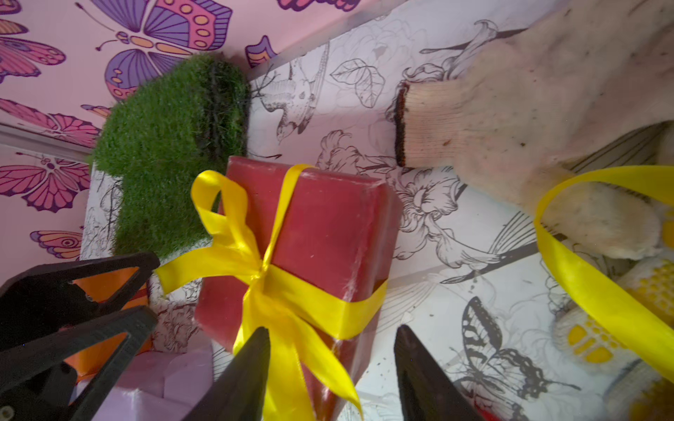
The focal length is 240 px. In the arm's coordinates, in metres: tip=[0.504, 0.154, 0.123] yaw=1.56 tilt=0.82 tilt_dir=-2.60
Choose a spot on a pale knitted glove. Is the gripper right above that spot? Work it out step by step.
Pale knitted glove: at (511, 120)
Going straight down, the gripper lands at: (399, 301)
Gap right in the picture ≈ 0.084 m
Gap up in the picture ≈ 0.116 m
Picture right, in the arm's axes = (cos(yaw), sin(yaw)) = (cos(1.56), sin(1.56)) = (0.011, 1.000)
Picture up, in the arm's axes = (-sin(yaw), cos(yaw)) = (-1.000, 0.011)
Move = gap right × picture right + gap up × picture up = 0.084 × (0.011, 1.000) + 0.116 × (-1.000, 0.011) = (-0.115, 0.085) m
Target = tip + move = (0.504, 0.154) + (-0.115, 0.085) = (0.389, 0.239) m
Distance to move = √((-0.115)² + 0.085²) = 0.143 m
Lined up (within 0.02 m)? 0.143 ≥ 0.02, so no
